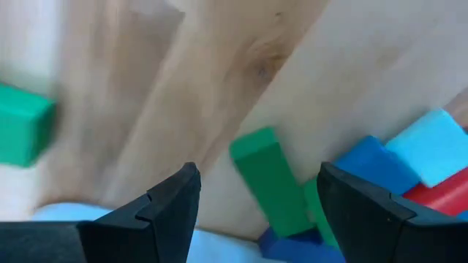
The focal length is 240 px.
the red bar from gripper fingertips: 10.0 centimetres.
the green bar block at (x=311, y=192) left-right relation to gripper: Right.
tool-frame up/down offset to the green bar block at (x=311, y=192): Down 2.1 centimetres.
